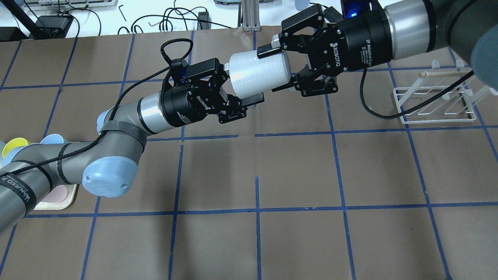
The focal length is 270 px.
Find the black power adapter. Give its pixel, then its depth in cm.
(204, 16), 120.9 cm
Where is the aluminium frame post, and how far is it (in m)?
(250, 8), 0.974 m
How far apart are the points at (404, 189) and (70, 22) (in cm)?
152.6
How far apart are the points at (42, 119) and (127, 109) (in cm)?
66.4
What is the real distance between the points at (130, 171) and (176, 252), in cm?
38.0
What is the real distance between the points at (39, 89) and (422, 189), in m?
1.348
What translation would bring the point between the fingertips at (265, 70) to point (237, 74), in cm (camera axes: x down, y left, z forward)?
1.1, 4.4, -2.1
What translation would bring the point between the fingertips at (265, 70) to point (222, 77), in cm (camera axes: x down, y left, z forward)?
0.9, 7.1, 1.6
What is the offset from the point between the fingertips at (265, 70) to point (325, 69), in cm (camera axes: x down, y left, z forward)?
0.7, -8.8, -3.1
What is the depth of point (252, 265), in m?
0.722
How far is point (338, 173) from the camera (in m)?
0.819
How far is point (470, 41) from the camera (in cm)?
28.6
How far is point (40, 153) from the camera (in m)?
0.458
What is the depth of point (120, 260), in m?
0.747
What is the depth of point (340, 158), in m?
0.837
